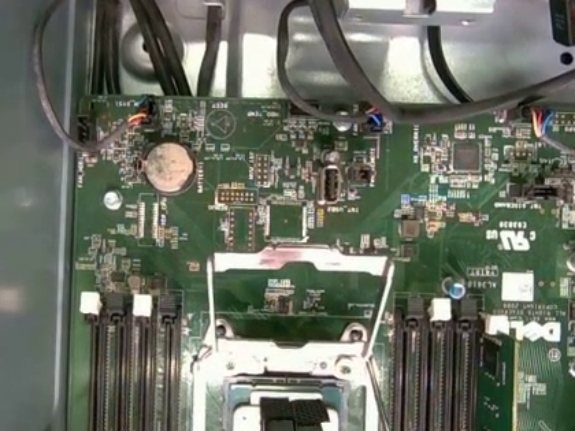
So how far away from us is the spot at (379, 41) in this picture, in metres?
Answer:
0.240m
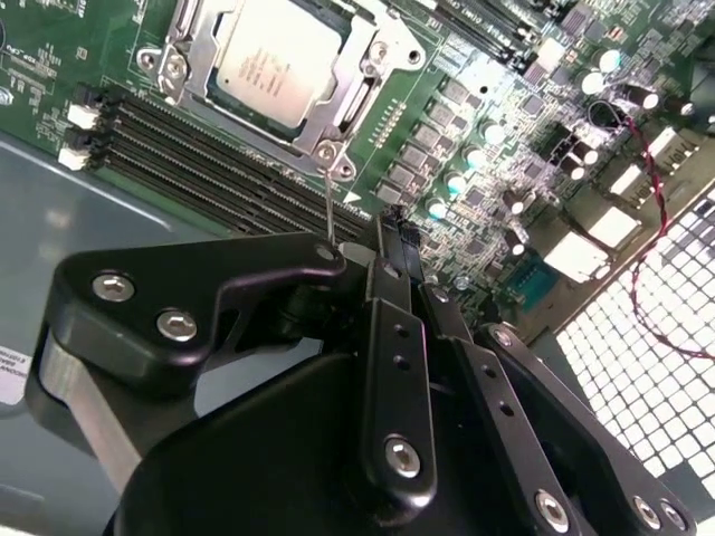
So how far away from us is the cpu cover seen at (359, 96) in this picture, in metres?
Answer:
0.181m
